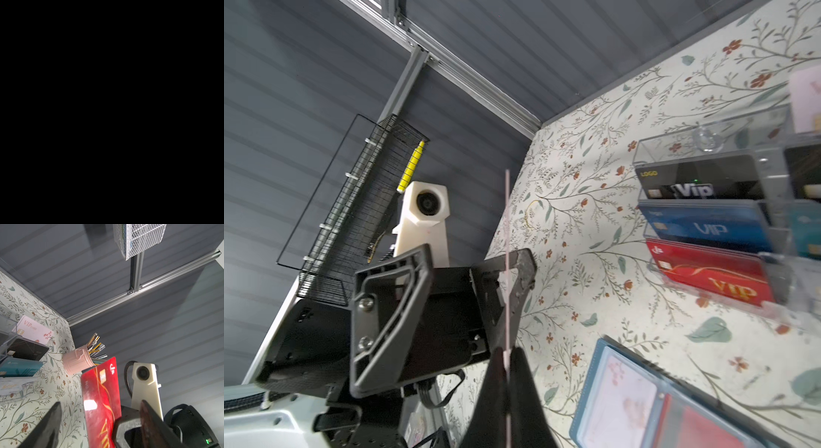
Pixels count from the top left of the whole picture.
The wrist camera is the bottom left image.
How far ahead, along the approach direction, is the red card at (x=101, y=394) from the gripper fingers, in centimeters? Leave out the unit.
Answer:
1.6
